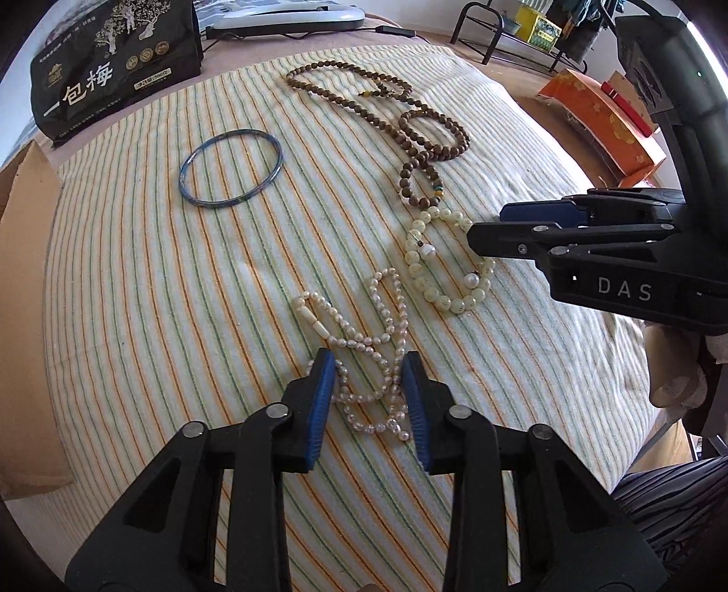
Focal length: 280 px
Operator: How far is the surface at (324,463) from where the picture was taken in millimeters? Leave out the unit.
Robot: 101
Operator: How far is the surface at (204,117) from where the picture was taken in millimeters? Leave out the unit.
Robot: 166
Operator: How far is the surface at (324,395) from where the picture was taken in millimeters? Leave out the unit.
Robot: 89
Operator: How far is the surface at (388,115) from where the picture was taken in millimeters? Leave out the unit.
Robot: 192
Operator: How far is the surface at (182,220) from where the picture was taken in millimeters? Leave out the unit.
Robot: 131
